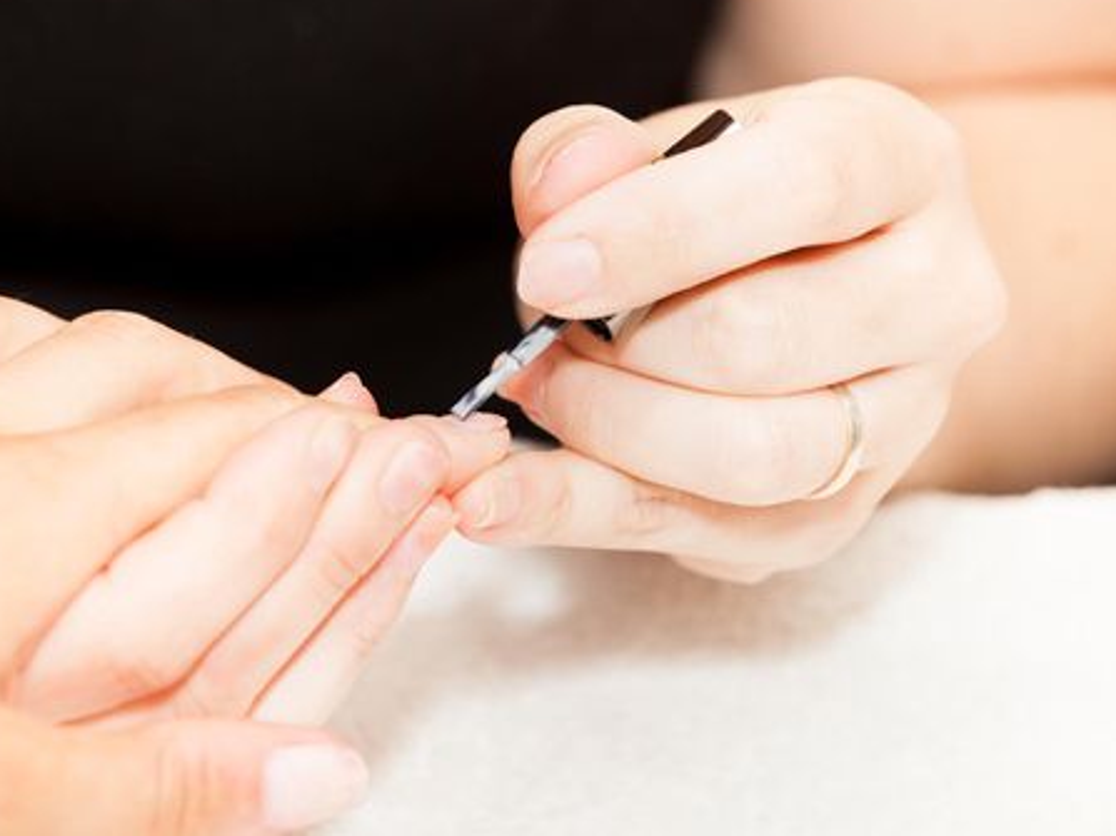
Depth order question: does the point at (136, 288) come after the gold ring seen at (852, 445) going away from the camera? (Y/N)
Y.

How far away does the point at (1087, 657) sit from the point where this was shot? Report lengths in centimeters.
40.4 centimeters.

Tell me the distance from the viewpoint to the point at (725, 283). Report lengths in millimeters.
378 millimeters.

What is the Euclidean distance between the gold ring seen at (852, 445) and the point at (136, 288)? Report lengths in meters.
0.164 meters.

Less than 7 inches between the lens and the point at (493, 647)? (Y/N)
N.

